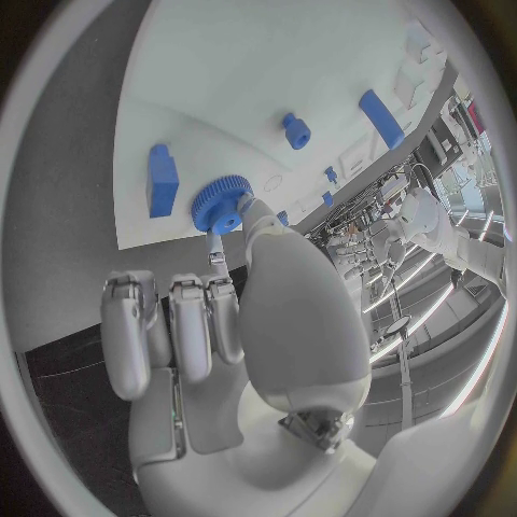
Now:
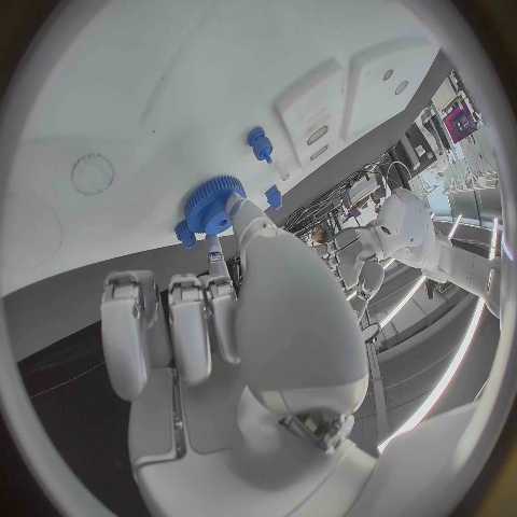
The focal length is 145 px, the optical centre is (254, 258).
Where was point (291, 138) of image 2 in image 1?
[343, 168]
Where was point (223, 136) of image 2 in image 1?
[317, 171]
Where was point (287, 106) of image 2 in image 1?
[344, 158]
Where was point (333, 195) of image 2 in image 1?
[367, 193]
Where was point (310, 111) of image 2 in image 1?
[354, 157]
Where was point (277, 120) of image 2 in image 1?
[338, 162]
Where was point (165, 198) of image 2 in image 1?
[285, 197]
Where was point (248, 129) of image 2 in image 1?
[326, 167]
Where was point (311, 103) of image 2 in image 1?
[355, 154]
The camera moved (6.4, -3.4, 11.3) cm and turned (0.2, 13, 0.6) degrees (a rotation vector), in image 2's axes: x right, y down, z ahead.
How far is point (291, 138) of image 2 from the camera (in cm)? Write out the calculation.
In image 1: (343, 168)
Lens distortion: too large to triangulate
Depth ≈ 10.2 cm
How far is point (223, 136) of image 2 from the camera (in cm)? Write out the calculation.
In image 1: (317, 171)
Lens distortion: too large to triangulate
Depth ≈ 7.8 cm
